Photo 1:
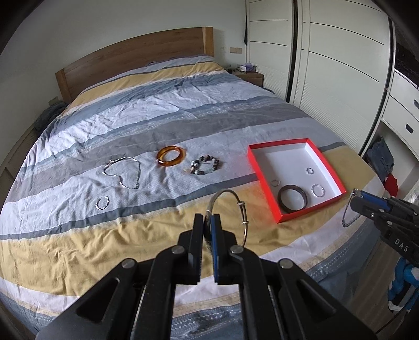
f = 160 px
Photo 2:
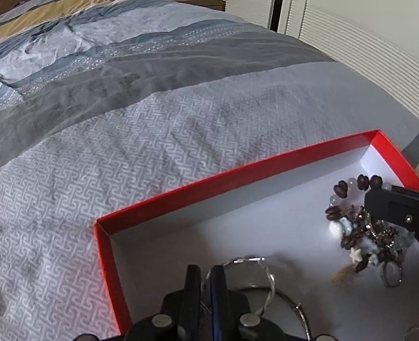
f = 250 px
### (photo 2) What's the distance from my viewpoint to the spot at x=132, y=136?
Approx. 7.3 inches.

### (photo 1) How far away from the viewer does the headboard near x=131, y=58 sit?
Approx. 47.8 inches.

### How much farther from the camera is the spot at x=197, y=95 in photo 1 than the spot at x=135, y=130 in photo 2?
23.1 inches.

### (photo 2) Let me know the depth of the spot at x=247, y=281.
Approx. 4.8 inches.

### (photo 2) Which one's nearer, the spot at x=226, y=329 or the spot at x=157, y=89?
The spot at x=226, y=329.

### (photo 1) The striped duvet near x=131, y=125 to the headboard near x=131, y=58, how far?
Approx. 51.4 inches.

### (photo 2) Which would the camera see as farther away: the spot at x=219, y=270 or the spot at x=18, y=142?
The spot at x=18, y=142.

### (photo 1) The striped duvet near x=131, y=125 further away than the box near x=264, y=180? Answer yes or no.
Yes.

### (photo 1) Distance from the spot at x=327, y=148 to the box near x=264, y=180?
Approx. 12.9 inches.

